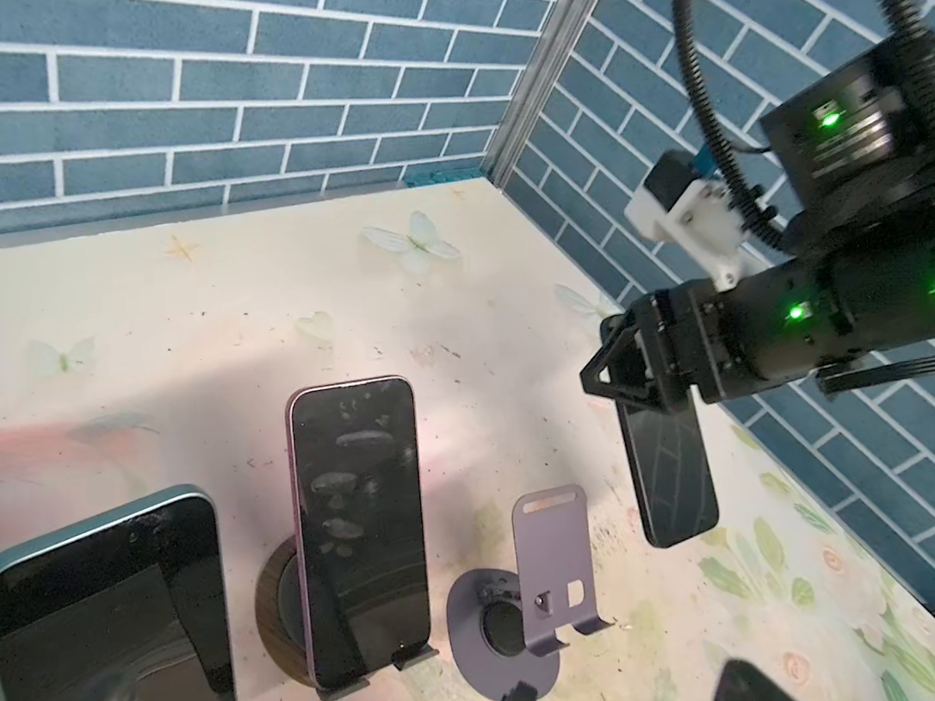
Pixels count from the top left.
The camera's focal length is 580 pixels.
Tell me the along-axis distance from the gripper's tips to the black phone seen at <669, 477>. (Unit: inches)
About 10 inches
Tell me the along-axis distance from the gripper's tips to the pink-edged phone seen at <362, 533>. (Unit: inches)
About 6 inches
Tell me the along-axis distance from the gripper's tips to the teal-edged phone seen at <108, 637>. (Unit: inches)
About 3 inches
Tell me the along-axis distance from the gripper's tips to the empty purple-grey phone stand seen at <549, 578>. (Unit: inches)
About 7 inches
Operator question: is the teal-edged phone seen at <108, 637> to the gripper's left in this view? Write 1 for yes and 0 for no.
1
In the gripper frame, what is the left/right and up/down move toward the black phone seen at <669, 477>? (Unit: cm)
16 centimeters to the right, 16 centimeters down
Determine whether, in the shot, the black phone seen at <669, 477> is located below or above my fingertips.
Above
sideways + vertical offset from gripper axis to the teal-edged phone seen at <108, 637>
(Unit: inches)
4 inches to the left, 3 inches down
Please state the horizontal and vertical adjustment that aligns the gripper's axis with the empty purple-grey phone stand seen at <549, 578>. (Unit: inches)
3 inches to the right, 7 inches down
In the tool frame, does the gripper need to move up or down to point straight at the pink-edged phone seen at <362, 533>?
Down
